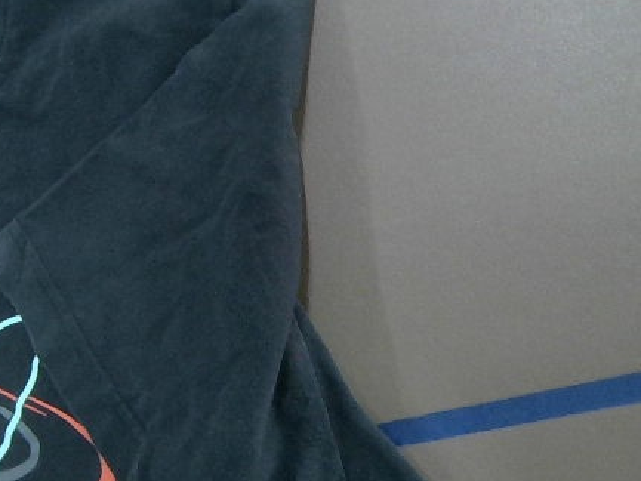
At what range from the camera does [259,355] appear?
25.6 cm

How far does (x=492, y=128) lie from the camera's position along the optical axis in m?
0.272

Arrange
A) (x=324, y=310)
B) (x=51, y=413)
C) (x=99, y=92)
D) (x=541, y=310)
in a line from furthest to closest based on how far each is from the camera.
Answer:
1. (x=99, y=92)
2. (x=51, y=413)
3. (x=324, y=310)
4. (x=541, y=310)

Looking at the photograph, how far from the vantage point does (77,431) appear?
30.5cm

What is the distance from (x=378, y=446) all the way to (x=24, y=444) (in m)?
0.169

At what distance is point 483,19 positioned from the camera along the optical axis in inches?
11.09

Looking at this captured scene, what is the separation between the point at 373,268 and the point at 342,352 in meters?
0.036

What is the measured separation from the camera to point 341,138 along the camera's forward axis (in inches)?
11.56

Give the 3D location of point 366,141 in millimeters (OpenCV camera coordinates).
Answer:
(19, -42, 289)

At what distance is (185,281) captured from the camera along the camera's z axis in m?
0.294

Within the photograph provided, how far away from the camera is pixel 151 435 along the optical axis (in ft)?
0.934

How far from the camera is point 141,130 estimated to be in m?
0.320

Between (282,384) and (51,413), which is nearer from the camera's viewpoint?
(282,384)

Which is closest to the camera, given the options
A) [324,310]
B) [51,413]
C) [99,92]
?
[324,310]

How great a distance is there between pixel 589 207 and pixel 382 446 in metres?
0.116

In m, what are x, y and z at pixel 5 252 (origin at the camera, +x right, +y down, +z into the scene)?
(-0.155, 0.006, 0.335)

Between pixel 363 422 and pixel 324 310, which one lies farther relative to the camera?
pixel 324 310

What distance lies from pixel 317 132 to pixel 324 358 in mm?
98

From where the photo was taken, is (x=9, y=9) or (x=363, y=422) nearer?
(x=363, y=422)

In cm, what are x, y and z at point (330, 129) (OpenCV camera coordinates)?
(0.4, -4.8, 29.6)

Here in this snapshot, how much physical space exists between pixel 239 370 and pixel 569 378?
12.0 cm

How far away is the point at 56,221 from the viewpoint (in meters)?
0.328

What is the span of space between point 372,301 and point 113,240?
0.410ft
